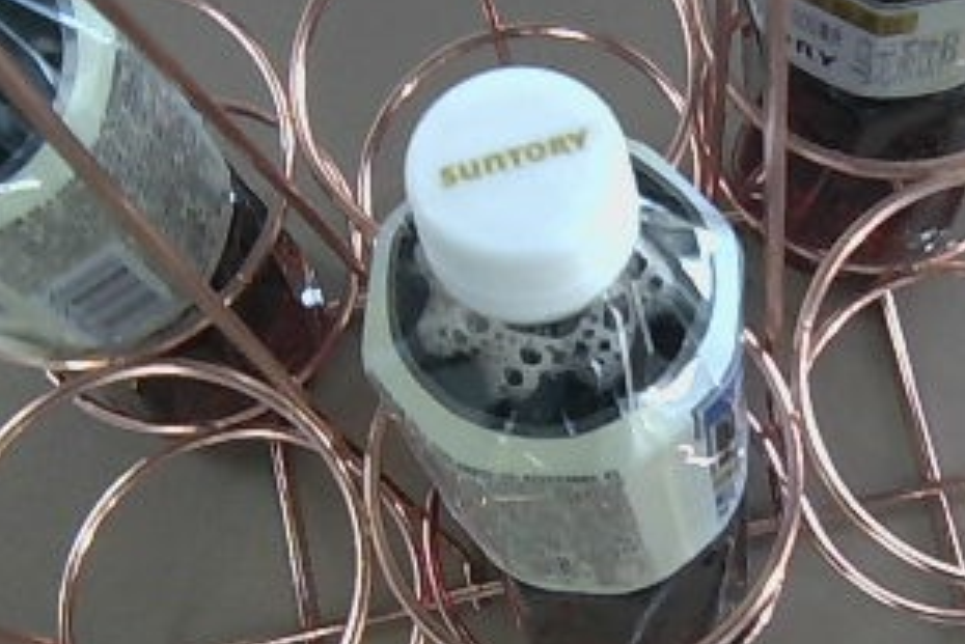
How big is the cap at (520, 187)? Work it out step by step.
Physical span ≈ 3.5 cm
Edge pixels: (491, 70), (553, 317)
Span in pixels = √((553 − 491)² + (317 − 70)²) = 255 px
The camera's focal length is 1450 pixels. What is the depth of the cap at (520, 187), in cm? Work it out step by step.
Distance from the camera = focal length × physical span ÷ span in pixels = 1450 × 3.5 ÷ 255 = 19.9 cm
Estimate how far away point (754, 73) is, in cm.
33.2
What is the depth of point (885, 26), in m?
0.291
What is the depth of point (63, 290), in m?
0.262
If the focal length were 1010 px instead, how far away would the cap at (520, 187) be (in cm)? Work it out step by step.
Distance from the camera = focal length × physical span ÷ span in pixels = 1010 × 3.5 ÷ 255 = 13.9 cm
